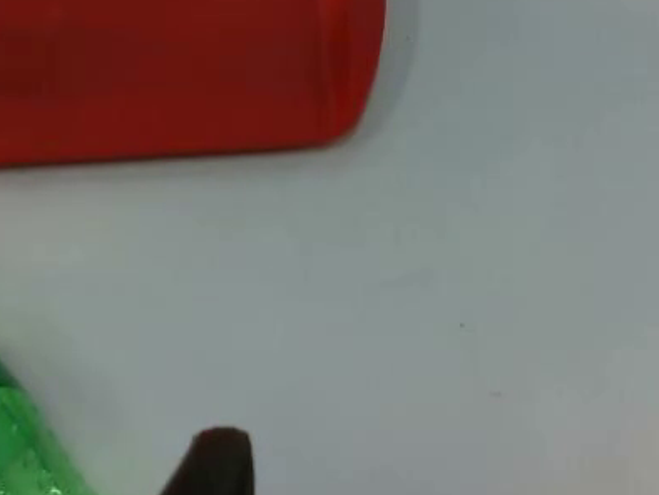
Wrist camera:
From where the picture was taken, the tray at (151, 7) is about 59.4 cm away.
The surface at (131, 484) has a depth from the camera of 41.3 cm.
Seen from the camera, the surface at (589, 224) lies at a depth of 49.1 cm.
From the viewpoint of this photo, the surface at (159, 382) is 44.2 cm away.
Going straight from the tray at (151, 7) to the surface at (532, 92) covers 22.6 cm.
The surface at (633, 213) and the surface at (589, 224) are 2.3 cm apart.
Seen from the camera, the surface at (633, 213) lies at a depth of 49.5 cm.
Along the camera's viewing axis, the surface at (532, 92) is 54.8 cm out.
